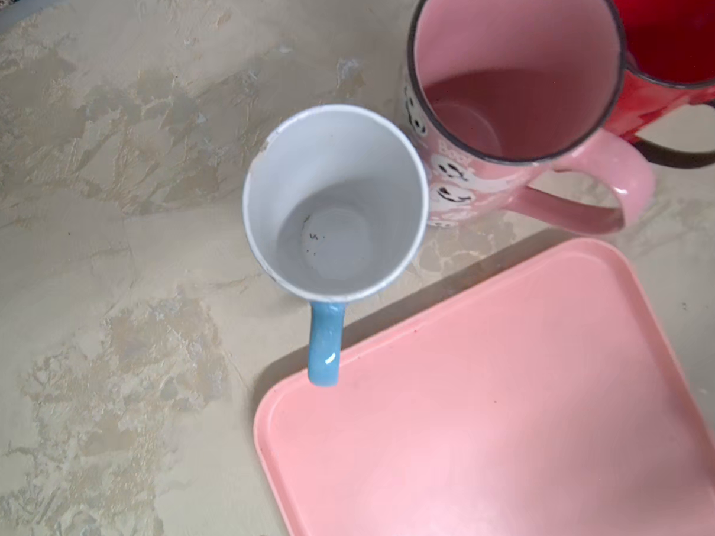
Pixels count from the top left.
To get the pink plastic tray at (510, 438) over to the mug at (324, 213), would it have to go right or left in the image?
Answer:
Left
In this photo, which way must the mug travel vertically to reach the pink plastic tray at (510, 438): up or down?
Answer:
Down
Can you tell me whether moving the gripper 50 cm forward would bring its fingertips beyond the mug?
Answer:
Yes
